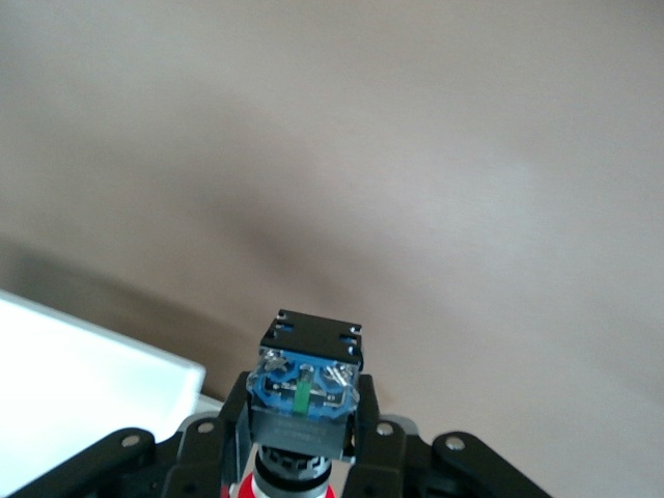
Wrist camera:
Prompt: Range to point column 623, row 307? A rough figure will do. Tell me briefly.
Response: 35 centimeters or so.

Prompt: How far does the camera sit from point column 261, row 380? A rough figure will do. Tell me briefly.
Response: Looks like 14 centimeters.

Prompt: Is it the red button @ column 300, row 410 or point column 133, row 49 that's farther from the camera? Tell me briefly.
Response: Farther: point column 133, row 49

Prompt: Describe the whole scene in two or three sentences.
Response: Two black gripper fingers reach in from the bottom of the photo and hold an electrical component with a see-through bluish section, a green piece inside and some red at its base. Behind it is a plain, pale greyish-beige surface with soft shadows. A bright white panel is visible at the lower left.

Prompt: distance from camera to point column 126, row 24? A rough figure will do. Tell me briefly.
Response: 38 centimeters from the camera.

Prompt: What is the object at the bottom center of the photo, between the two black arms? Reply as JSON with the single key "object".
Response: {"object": "an electrical switch block with a clear blue-tinted housing and a black top"}

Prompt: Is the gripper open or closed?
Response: The gripper is closed around an object.

